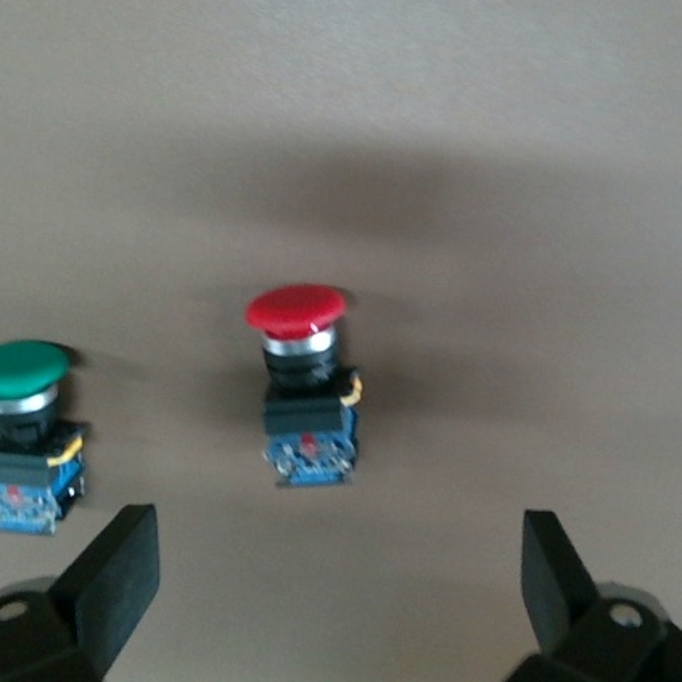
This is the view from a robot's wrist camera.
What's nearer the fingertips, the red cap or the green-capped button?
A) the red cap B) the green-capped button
A
